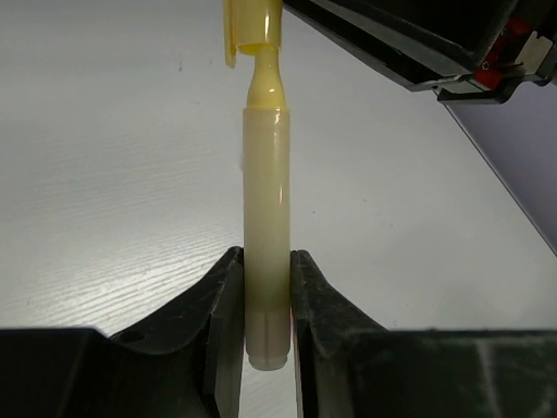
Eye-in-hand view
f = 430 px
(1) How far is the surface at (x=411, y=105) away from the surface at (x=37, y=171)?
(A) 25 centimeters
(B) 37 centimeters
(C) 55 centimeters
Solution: C
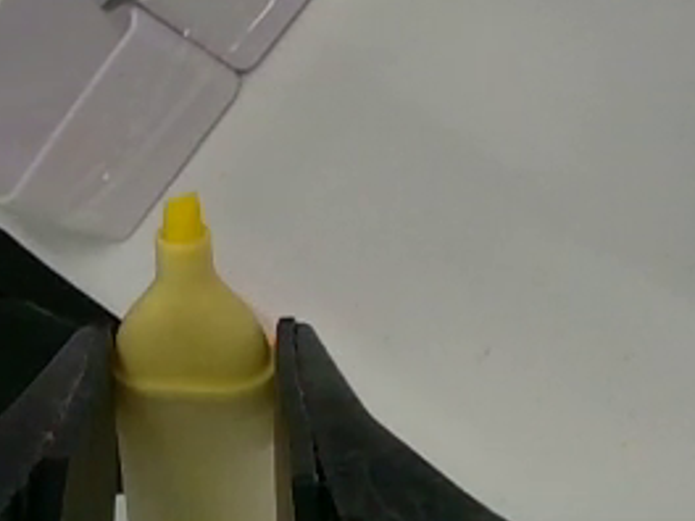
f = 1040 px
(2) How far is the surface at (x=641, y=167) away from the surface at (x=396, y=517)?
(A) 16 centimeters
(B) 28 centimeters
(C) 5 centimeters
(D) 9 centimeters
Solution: B
